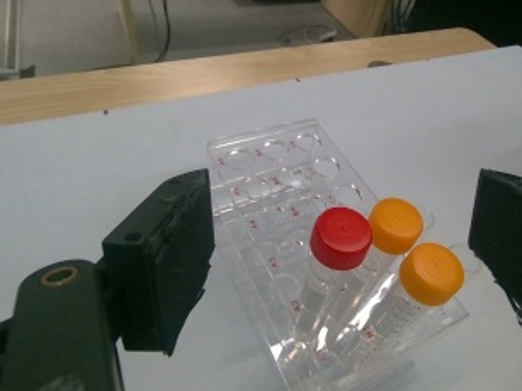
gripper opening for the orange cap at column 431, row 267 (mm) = 20
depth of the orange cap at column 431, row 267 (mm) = 130
